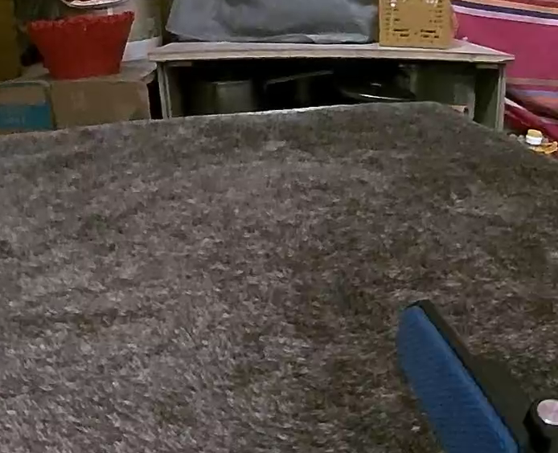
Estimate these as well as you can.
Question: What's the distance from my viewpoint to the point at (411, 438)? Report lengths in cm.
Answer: roughly 19.0 centimetres

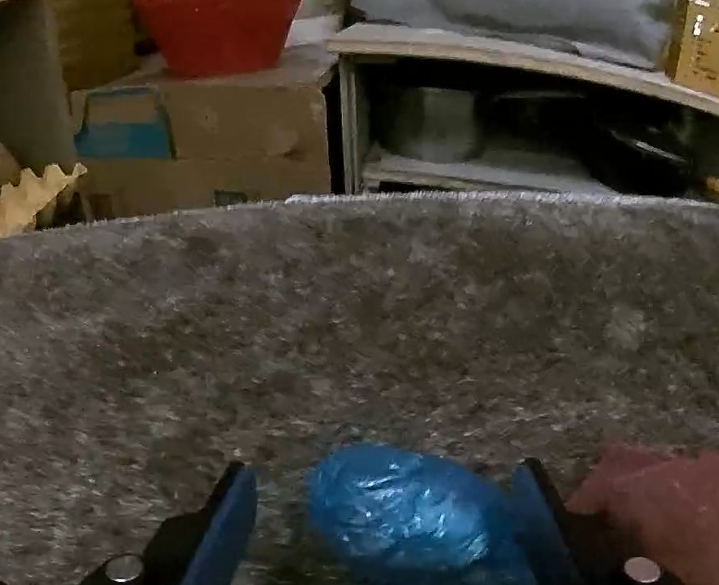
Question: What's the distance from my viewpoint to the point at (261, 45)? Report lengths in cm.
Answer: roughly 58.7 centimetres

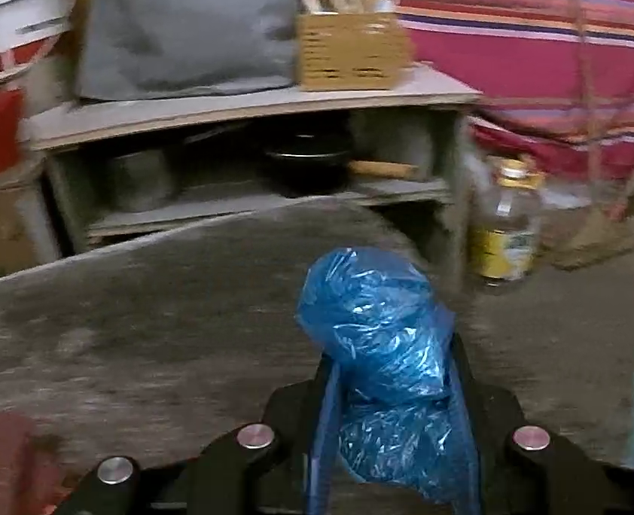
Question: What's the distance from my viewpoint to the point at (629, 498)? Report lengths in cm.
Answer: roughly 5.7 centimetres

